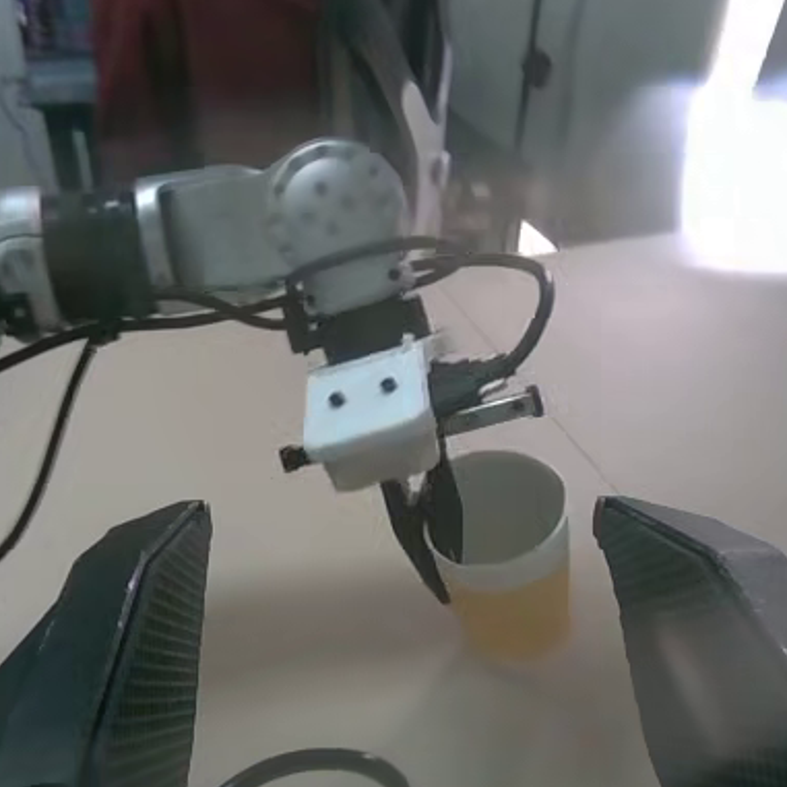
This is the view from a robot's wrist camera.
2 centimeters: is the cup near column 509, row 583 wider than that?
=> Yep.
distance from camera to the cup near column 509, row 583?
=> Roughly 36.0 centimeters.
